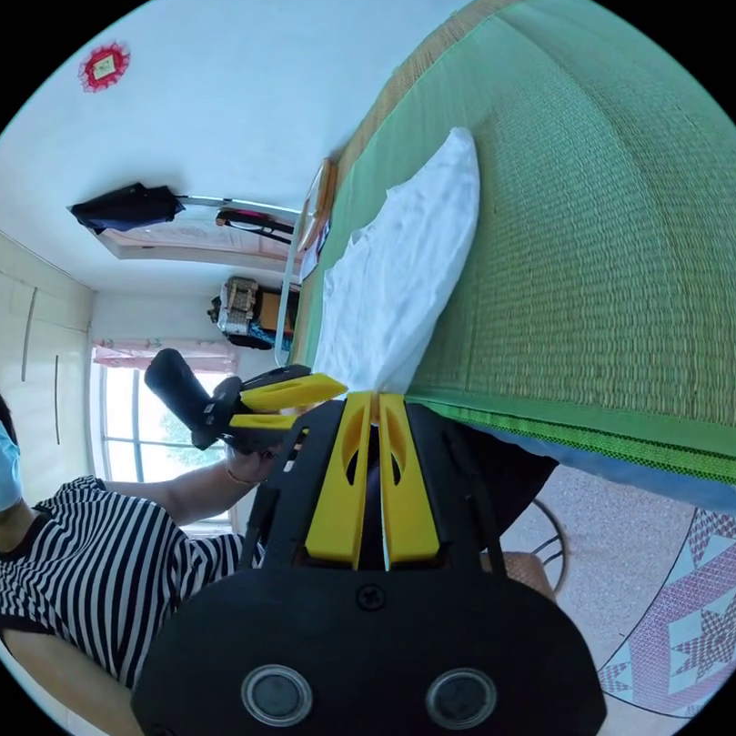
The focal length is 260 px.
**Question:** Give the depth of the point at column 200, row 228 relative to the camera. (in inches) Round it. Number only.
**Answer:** 73

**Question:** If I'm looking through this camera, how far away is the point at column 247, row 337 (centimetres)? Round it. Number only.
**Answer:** 342

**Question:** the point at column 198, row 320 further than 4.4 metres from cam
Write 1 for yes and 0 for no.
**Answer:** 0

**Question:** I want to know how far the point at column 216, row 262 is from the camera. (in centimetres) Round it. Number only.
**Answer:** 248

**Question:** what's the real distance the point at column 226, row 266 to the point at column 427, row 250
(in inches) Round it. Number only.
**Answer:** 116

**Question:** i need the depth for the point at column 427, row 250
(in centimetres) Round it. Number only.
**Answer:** 39

